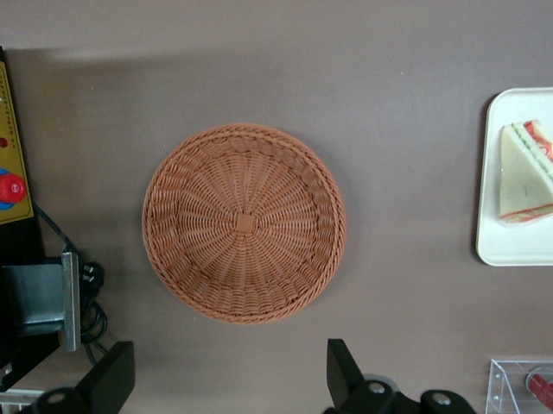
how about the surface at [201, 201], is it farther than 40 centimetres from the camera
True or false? true
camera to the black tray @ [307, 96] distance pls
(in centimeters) I can't see the black tray here.
